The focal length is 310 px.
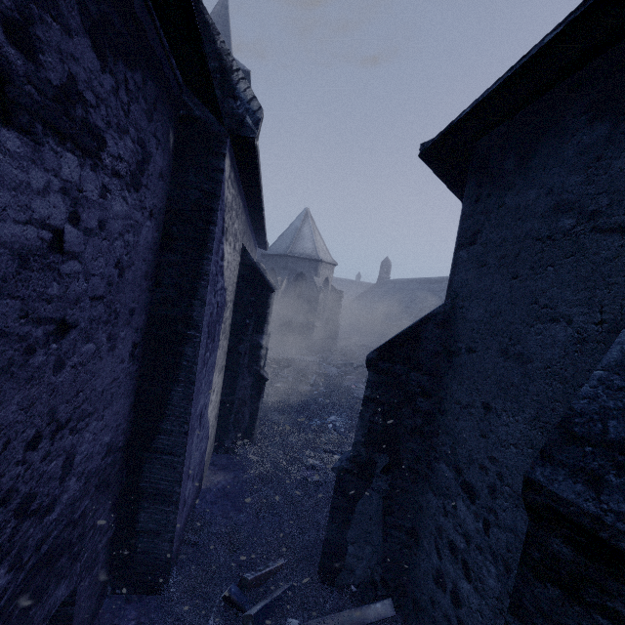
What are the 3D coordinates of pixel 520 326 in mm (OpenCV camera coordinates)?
(2144, 146, 3213)

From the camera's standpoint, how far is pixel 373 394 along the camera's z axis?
15.4 ft

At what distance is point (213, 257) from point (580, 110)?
173 inches

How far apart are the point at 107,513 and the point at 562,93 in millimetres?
7108

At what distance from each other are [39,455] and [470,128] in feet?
18.3

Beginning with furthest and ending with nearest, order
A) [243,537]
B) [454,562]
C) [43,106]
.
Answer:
[243,537] → [454,562] → [43,106]

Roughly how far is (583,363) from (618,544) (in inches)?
61.6

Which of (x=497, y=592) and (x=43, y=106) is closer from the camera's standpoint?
(x=43, y=106)

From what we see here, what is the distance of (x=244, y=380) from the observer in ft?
28.7

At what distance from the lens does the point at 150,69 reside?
317cm

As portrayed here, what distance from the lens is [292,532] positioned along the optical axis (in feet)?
20.3

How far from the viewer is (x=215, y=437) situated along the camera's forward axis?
8.77 metres

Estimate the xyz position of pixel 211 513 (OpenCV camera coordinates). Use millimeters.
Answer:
(-1982, 3936, 6129)

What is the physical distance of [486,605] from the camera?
313 cm

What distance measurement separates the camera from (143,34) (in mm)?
2908

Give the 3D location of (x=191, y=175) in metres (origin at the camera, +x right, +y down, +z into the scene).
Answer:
(-1.66, -1.88, 4.29)

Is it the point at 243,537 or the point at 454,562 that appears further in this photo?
the point at 243,537

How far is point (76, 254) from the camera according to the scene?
2.39 m

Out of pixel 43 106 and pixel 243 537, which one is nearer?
pixel 43 106

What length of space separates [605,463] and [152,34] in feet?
16.1

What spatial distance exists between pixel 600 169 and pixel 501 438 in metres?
2.64

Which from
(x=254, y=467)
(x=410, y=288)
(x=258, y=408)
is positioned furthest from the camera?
(x=410, y=288)

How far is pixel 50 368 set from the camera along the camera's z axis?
230cm
